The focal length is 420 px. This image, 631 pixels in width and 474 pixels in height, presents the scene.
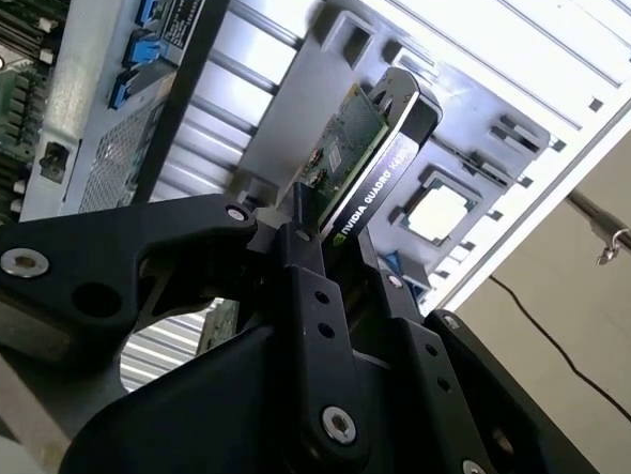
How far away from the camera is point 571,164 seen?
374mm

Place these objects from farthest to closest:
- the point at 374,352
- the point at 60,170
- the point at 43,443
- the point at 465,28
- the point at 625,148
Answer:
the point at 625,148 > the point at 465,28 > the point at 60,170 > the point at 374,352 > the point at 43,443

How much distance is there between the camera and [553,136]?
1.179 ft

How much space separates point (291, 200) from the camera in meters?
0.15

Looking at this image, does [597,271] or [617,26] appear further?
[597,271]

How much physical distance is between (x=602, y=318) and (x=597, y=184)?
2.016 ft

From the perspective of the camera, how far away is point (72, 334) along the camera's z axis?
0.06 metres

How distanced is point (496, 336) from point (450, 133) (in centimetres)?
146.1

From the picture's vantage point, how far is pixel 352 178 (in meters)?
0.12

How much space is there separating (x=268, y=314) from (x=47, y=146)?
15.0cm

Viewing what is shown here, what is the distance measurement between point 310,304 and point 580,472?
59 millimetres

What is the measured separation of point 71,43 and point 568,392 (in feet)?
7.02

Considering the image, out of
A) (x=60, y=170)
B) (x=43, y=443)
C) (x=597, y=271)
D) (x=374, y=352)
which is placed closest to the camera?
(x=43, y=443)

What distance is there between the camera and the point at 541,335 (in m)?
1.61

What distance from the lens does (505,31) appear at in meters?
0.32

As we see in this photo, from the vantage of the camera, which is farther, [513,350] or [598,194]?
[513,350]

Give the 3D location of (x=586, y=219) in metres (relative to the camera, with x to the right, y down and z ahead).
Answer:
(0.357, -0.023, 0.559)

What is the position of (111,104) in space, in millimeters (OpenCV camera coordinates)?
(-95, -62, 194)

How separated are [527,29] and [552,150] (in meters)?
0.10

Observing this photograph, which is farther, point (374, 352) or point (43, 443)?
point (374, 352)

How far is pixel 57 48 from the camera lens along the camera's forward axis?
28.9 cm

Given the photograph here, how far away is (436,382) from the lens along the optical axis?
0.08 metres

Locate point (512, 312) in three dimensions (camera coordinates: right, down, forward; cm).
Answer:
(71.8, 27.7, 154.9)
